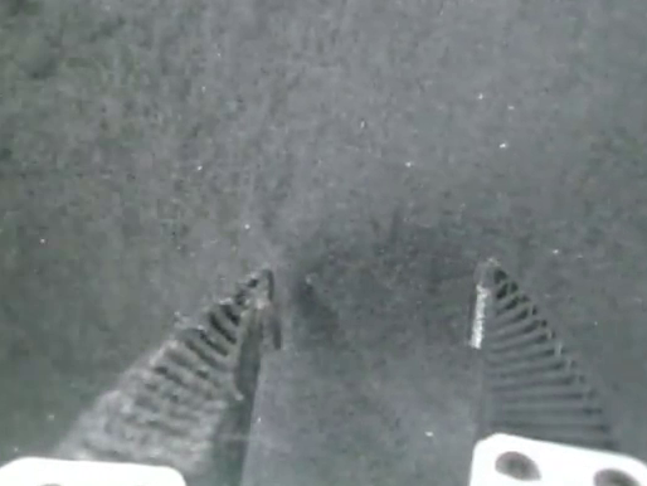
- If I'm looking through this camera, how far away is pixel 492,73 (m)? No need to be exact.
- 0.12 m
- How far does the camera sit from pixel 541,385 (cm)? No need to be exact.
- 9 cm
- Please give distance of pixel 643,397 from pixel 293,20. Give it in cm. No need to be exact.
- 11 cm
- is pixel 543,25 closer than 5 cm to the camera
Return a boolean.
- false
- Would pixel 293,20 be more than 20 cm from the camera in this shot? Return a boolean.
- false
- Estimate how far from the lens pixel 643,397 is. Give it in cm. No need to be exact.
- 13 cm
